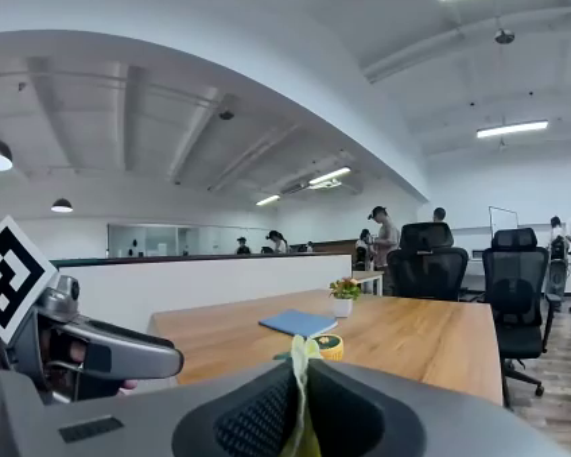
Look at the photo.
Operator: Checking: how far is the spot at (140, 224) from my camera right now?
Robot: That's 489.4cm.
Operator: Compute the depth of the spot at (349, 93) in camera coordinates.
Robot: It's about 221.1cm away.
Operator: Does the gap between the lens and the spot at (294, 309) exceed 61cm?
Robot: yep
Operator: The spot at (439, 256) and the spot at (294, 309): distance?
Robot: It comes to 96.4cm.
